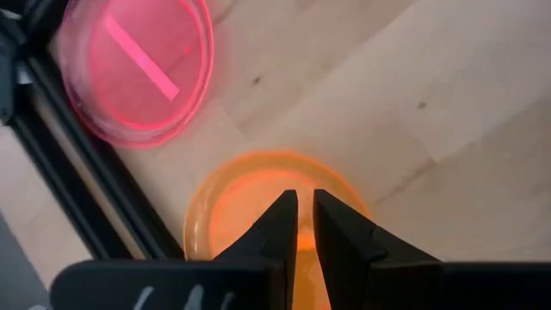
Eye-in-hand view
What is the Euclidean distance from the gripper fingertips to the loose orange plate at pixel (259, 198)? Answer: The gap between the jaw tips and the loose orange plate at pixel (259, 198) is about 11.8cm.
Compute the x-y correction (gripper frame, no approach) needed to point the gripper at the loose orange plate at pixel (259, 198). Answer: Aligning the claw with the loose orange plate at pixel (259, 198) in the gripper frame takes 2.5cm left and 5.2cm down.
